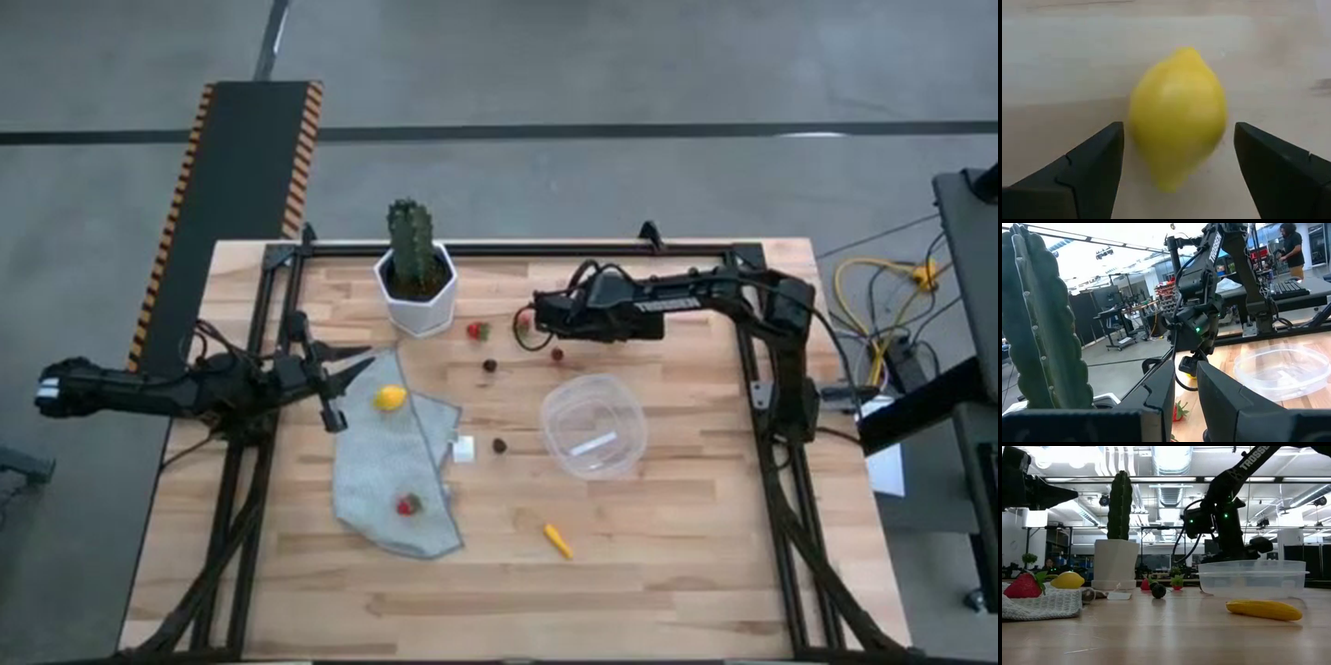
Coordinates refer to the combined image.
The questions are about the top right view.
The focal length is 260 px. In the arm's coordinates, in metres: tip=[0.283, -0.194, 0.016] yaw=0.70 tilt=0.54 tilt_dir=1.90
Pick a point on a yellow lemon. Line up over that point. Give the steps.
Yellow lemon: at (1177, 128)
Going straight down, the gripper lands at: (1186, 132)
Error right in the image ≈ -0.005 m
Error up in the image ≈ 0.002 m
Image right, in the arm's axes = (cos(yaw), sin(yaw)) = (cos(0.70), sin(0.70)) = (0.765, 0.644)
Image up, in the arm's axes = (-sin(yaw), cos(yaw)) = (-0.644, 0.765)
Move = error right * image right + error up * image up = -0.005 * (0.765, 0.644) + 0.002 * (-0.644, 0.765) = (-0.005, -0.002) m
New position = tip + move = (0.283, -0.194) + (-0.005, -0.002) = (0.278, -0.196) m
Length of the move = sqrt((-0.005)^2 + (-0.002)^2) = 0.005 m
Already lined up (within 0.02 m)? 0.005 < 0.02, so yes
